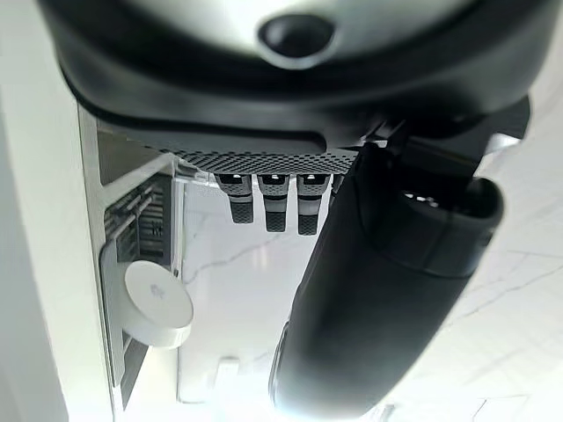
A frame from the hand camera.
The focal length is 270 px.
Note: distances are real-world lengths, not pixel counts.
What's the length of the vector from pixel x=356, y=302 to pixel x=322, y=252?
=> ~0.014 m
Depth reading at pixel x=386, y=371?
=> ~0.069 m
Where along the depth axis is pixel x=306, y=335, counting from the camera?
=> ~0.071 m
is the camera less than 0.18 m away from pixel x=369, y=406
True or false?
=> True
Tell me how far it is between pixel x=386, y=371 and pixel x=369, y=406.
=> ~0.015 m
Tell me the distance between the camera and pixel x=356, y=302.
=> ~0.062 m
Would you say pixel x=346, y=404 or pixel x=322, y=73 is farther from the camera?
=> Pixel x=346, y=404
